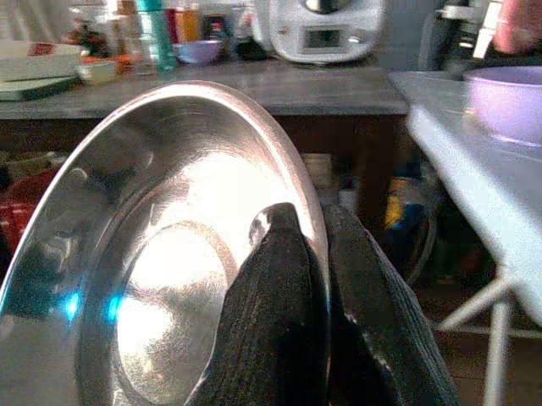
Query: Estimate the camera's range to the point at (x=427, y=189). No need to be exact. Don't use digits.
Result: thirty-six inches
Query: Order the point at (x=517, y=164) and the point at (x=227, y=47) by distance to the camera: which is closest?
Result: the point at (x=517, y=164)
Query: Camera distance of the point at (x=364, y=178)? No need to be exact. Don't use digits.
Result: twenty-four inches
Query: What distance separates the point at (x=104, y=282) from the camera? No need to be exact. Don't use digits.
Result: seven inches
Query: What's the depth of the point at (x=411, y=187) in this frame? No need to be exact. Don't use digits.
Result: thirty-six inches
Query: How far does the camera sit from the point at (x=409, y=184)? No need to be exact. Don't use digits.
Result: thirty-six inches
